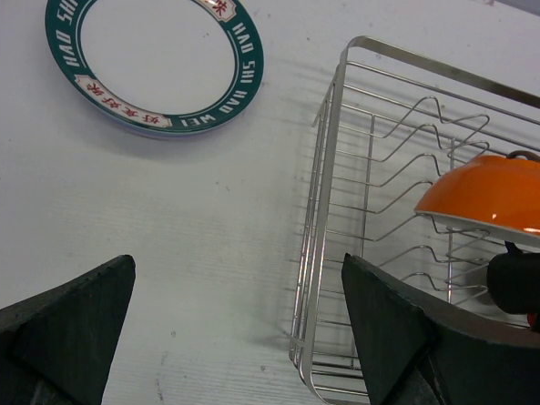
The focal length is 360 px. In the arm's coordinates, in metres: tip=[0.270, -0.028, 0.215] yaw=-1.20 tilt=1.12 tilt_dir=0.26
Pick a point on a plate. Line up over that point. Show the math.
Plate: at (104, 41)
Where the gripper would land: (193, 301)
Offset right in the image ≈ -0.100 m
Offset up in the image ≈ 0.234 m
Image right, in the arm's axes = (cos(yaw), sin(yaw)) = (cos(-1.20), sin(-1.20)) = (0.362, -0.932)
Image up, in the arm's axes = (-sin(yaw), cos(yaw)) = (0.932, 0.362)
Move = offset right * image right + offset up * image up = -0.100 * (0.362, -0.932) + 0.234 * (0.932, 0.362) = (0.182, 0.178) m
New position = tip + move = (0.270, -0.028) + (0.182, 0.178) = (0.452, 0.150) m
Distance to move = sqrt(0.182^2 + 0.178^2) = 0.255 m
Lined up to begin with (within 0.02 m)? 0.255 >= 0.02, so no
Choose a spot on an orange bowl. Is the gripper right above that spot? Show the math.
Orange bowl: at (490, 195)
Where the gripper would land: (193, 301)
Offset right in the image ≈ 0.182 m
Offset up in the image ≈ 0.065 m
Image right, in the arm's axes = (cos(yaw), sin(yaw)) = (cos(-1.20), sin(-1.20)) = (0.362, -0.932)
Image up, in the arm's axes = (-sin(yaw), cos(yaw)) = (0.932, 0.362)
Move = offset right * image right + offset up * image up = 0.182 * (0.362, -0.932) + 0.065 * (0.932, 0.362) = (0.126, -0.146) m
New position = tip + move = (0.270, -0.028) + (0.126, -0.146) = (0.396, -0.174) m
Distance to move = sqrt(0.126^2 + (-0.146)^2) = 0.193 m
Lined up (within 0.02 m)? 0.193 >= 0.02, so no
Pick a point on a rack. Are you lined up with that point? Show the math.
Rack: at (403, 117)
Where the gripper would land: (193, 301)
Offset right in the image ≈ 0.249 m
Offset up in the image ≈ 0.229 m
Image right, in the arm's axes = (cos(yaw), sin(yaw)) = (cos(-1.20), sin(-1.20)) = (0.362, -0.932)
Image up, in the arm's axes = (-sin(yaw), cos(yaw)) = (0.932, 0.362)
Move = offset right * image right + offset up * image up = 0.249 * (0.362, -0.932) + 0.229 * (0.932, 0.362) = (0.304, -0.149) m
New position = tip + move = (0.270, -0.028) + (0.304, -0.149) = (0.574, -0.177) m
Distance to move = sqrt(0.304^2 + (-0.149)^2) = 0.339 m
Lined up (within 0.02 m)? 0.339 >= 0.02, so no
